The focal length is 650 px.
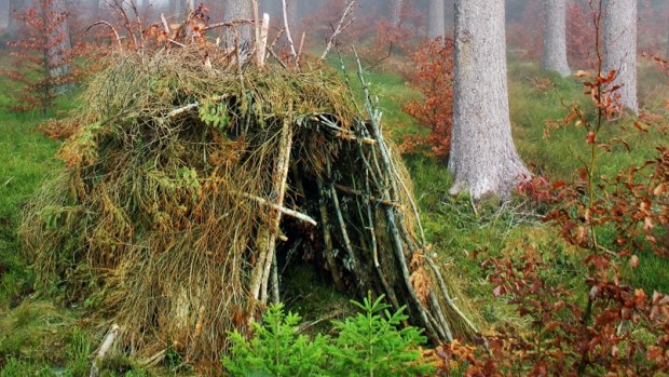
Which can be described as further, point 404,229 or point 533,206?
point 533,206

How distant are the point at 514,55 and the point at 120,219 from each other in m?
20.6

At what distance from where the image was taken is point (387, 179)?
16.4 feet

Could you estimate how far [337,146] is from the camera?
5145 millimetres

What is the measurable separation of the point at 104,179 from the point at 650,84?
13.8 meters

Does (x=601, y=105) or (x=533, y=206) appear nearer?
(x=601, y=105)

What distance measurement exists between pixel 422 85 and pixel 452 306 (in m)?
5.69

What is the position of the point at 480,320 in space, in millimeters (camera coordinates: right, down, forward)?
(1159, 1043, 5160)

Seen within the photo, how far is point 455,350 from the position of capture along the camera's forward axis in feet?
11.1

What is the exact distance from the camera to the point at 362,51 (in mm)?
21312

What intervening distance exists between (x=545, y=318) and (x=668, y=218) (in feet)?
2.32

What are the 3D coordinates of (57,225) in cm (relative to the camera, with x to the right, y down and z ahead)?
(-243, 32, 571)

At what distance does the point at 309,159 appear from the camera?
203 inches

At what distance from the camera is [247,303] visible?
4625 mm

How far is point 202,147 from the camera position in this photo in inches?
201

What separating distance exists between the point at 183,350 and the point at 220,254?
0.72m

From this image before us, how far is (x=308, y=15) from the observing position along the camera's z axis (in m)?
31.8

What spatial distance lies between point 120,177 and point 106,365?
155 cm

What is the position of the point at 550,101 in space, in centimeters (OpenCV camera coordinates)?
(447, -181, 1345)

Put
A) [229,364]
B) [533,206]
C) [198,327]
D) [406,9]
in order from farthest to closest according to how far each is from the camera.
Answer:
[406,9] → [533,206] → [198,327] → [229,364]

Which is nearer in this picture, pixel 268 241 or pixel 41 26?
pixel 268 241

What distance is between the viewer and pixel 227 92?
5.02 m

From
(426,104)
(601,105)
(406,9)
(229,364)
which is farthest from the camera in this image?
(406,9)
